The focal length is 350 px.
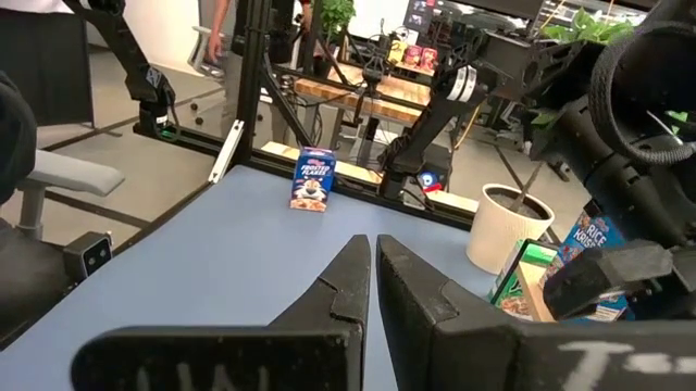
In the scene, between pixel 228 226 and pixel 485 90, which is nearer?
pixel 485 90

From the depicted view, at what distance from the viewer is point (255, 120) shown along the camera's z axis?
2.675 feet

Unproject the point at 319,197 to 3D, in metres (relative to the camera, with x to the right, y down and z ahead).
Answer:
(-0.057, -0.001, 0.724)

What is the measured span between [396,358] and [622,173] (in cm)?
20.1

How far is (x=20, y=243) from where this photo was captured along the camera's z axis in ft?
1.564

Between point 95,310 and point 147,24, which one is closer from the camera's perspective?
point 95,310

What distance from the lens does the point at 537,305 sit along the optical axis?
387 millimetres

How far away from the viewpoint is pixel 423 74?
233.6 centimetres

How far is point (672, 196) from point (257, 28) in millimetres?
724

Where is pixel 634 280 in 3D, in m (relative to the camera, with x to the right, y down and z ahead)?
(0.120, 0.035, 0.147)

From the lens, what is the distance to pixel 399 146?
2.429ft

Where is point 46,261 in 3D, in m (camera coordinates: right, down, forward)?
(-0.392, 0.083, 0.459)

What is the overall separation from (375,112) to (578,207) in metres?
2.687

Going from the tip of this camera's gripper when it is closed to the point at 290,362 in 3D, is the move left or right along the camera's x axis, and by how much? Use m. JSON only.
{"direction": "left", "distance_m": 0.016}

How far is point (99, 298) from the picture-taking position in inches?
17.39

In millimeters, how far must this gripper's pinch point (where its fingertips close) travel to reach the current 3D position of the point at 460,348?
62

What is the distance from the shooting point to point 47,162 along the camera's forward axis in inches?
29.87

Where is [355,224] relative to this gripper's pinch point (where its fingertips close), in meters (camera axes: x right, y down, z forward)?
(0.005, 0.036, 0.622)

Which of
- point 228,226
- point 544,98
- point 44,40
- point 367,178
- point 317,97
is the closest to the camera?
point 544,98

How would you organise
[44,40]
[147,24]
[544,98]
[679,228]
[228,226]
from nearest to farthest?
[679,228] → [544,98] → [228,226] → [44,40] → [147,24]

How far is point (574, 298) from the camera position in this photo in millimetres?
166

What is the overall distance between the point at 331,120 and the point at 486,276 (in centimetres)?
180.3

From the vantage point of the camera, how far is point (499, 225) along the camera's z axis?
24.95 inches

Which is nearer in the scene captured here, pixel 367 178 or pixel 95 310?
pixel 95 310

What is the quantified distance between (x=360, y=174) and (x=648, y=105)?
0.727m

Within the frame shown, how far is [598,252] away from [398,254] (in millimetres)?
115

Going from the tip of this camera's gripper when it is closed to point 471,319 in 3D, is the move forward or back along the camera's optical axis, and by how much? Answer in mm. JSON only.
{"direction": "back", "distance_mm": 50}
